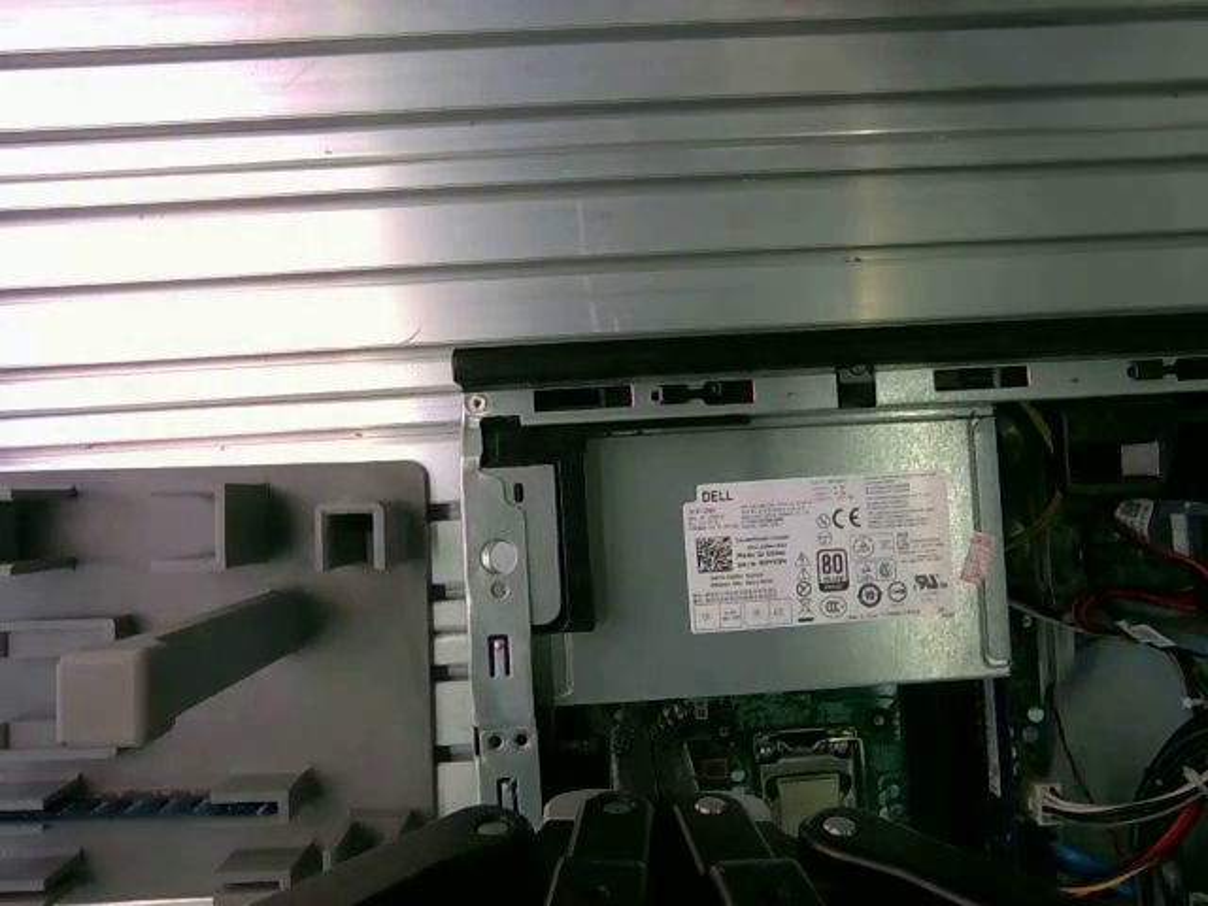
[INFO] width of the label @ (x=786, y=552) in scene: 4.2 centimetres
